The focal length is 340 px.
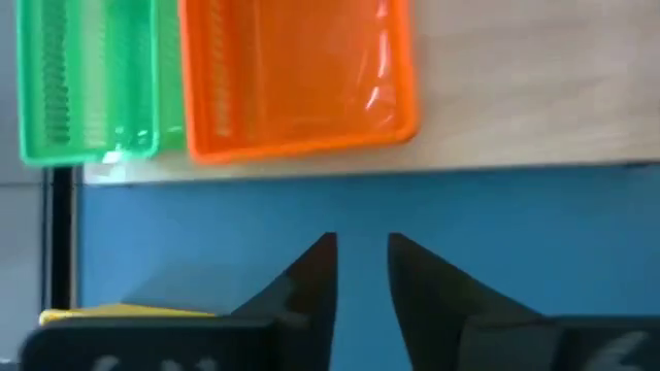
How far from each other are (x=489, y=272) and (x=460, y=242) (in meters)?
0.027

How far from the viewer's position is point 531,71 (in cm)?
17.9

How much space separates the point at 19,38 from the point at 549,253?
0.368 m

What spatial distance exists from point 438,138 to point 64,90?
257mm

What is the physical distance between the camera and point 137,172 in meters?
0.260

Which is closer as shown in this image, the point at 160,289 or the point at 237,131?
the point at 237,131

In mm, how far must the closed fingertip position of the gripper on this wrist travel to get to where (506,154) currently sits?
119

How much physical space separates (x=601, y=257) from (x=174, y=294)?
329 millimetres

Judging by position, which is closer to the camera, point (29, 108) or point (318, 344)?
point (318, 344)

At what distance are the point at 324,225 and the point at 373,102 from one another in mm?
103

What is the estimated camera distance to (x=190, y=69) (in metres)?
0.170

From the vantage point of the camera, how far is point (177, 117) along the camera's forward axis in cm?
19.4

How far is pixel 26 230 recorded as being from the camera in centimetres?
35.2

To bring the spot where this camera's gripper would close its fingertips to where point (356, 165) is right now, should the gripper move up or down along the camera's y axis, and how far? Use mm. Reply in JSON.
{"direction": "up", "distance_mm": 33}

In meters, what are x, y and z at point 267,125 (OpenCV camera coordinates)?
(-0.042, -0.041, 0.216)

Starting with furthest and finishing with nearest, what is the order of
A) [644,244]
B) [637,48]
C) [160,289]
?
[160,289] > [644,244] > [637,48]

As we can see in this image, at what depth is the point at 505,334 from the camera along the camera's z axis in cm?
4.7

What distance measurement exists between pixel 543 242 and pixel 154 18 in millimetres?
273

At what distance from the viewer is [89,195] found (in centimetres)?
32.9

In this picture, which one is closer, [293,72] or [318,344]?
[318,344]

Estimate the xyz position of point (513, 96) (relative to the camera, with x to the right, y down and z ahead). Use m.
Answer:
(0.099, -0.051, 0.182)

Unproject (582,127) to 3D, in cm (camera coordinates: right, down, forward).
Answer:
(13.0, -3.2, 17.3)

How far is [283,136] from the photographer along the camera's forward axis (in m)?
0.215

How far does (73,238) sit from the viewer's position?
33.6 cm

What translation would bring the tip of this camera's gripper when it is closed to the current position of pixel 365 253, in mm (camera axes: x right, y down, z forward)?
(14, 29, 140)

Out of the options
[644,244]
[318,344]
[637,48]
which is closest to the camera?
[318,344]

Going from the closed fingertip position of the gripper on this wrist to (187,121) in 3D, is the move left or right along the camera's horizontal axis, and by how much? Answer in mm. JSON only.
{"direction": "left", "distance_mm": 84}
